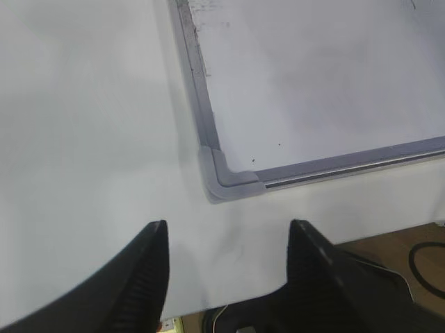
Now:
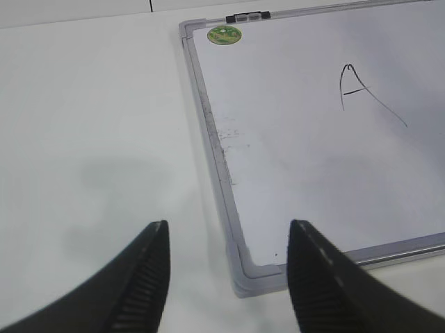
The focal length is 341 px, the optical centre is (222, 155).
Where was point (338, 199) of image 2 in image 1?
[327, 98]
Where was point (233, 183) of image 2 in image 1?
[207, 74]
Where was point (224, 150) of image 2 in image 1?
[196, 29]
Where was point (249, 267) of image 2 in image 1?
[224, 174]
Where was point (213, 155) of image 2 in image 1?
[183, 35]
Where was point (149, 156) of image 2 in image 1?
[100, 31]
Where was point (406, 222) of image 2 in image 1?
[394, 126]
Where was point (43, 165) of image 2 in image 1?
out of view
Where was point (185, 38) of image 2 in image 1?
out of view
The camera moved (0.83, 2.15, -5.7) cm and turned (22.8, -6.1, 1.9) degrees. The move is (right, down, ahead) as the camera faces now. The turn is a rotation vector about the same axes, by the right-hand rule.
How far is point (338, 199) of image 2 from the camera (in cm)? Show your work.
Match in image 1: (327, 98)
Lens distortion: small
Without the rotation = (327, 98) rotated by (-22.8, 6.1, -1.9) degrees = (370, 232)
Disparity in y = 232 - 199 = 33 px
Pixels from centre = 232 - 155 = 77 px
Depth = (focal length · move down - pixels from centre · move ahead) / disparity = (341 · 2.15 - 77 · (-5.7)) / 33 = (733.15 - (-438.9)) / 33 = 1172.05 / 33 = 35.5 cm
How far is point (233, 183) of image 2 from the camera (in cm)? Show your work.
Match in image 1: (207, 74)
Lens distortion: small
Without the rotation = (207, 74) rotated by (-22.8, 6.1, -1.9) degrees = (243, 212)
Disparity in y = 212 - 183 = 29 px
Pixels from centre = 212 - 155 = 57 px
Depth = (focal length · move down - pixels from centre · move ahead) / disparity = (341 · 2.15 - 57 · (-5.7)) / 29 = (733.15 - (-324.9)) / 29 = 1058.05 / 29 = 36.5 cm
